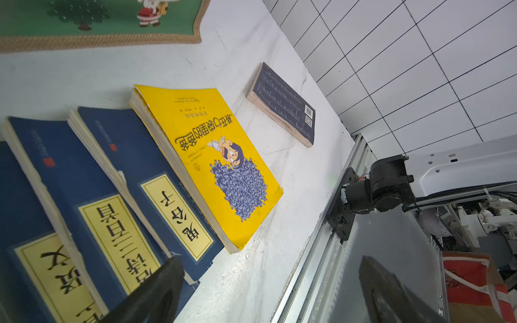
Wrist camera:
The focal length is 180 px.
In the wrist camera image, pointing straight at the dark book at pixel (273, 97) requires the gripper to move up.
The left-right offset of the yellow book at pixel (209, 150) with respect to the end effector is 7.6 cm left.
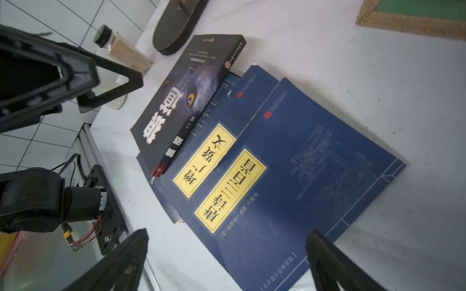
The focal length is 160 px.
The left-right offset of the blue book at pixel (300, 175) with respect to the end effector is 6.9 cm right.
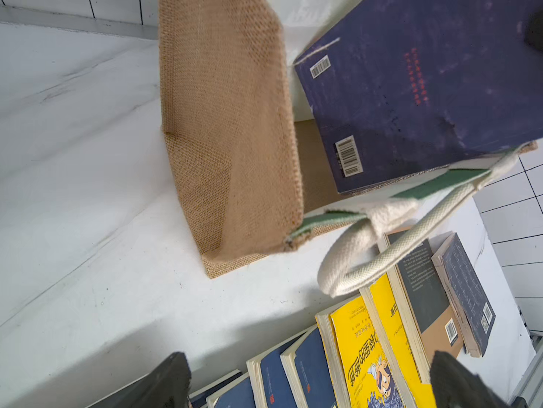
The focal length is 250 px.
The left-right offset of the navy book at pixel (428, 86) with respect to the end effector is 10.2 cm right.
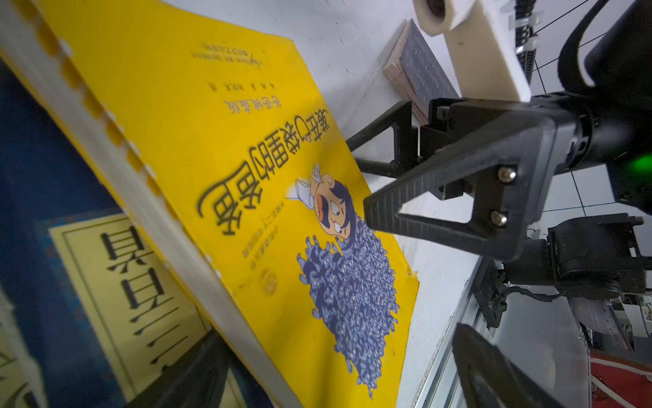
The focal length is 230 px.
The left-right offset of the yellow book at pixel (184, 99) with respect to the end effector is 5.3 cm left.
